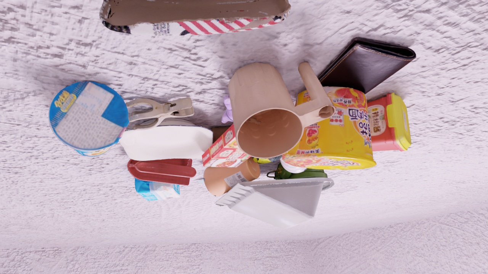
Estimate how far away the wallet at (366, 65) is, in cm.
49.8
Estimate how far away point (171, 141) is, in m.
0.628
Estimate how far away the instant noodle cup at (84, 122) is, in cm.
51.3
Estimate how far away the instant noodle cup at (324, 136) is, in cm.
54.5
